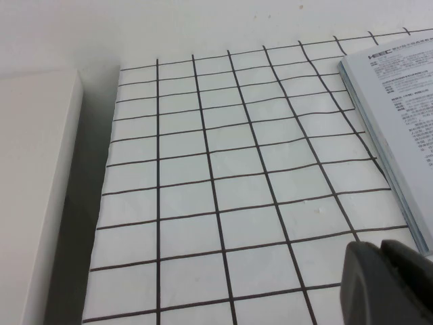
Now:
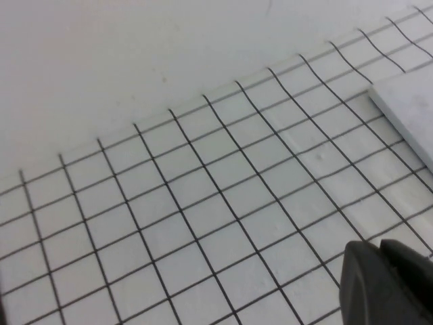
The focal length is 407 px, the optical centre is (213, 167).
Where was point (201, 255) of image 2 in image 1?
[300, 131]
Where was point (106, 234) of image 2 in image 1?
[216, 105]
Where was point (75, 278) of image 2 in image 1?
[181, 126]
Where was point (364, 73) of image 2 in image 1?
out of view
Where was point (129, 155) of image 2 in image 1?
[252, 62]
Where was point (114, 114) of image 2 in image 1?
[248, 25]
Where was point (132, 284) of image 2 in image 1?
[229, 138]
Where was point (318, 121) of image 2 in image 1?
out of view
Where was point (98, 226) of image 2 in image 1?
[211, 99]
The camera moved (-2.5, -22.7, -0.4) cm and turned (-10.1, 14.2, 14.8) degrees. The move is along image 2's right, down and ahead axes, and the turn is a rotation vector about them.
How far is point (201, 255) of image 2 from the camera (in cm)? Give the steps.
In image 1: (300, 131)
Lens distortion: small
Corrected for the turn = (300, 131) rotated by (10.1, -14.2, -14.8) degrees = (178, 50)
Parallax in y = 50 - 255 = -205 px
Pixels from centre = 50 - 167 = -117 px
Depth = (focal length * move down - pixels from centre * move ahead) / parallax = (407 * (-22.7) - (-117) * (-0.4)) / (-205) = (-9238.9 - 46.8) / (-205) = -9285.7 / (-205) = 45.3 cm
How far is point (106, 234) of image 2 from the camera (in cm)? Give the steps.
In image 1: (216, 105)
Lens distortion: small
Corrected for the turn = (216, 105) rotated by (10.1, -14.2, -14.8) degrees = (85, 41)
Parallax in y = 41 - 234 = -193 px
Pixels from centre = 41 - 167 = -126 px
Depth = (focal length * move down - pixels from centre * move ahead) / parallax = (407 * (-22.7) - (-126) * (-0.4)) / (-193) = (-9238.9 - 50.4) / (-193) = -9289.3 / (-193) = 48.1 cm
